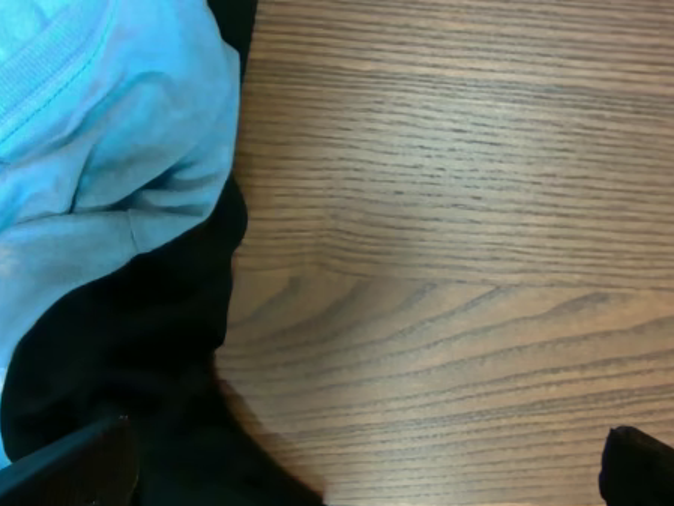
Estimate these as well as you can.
| approach-axis distance from fingertips to the black fabric at (x=111, y=355) | 89 millimetres |
| lateral move to align with the black fabric at (x=111, y=355) | Left: 104 millimetres |
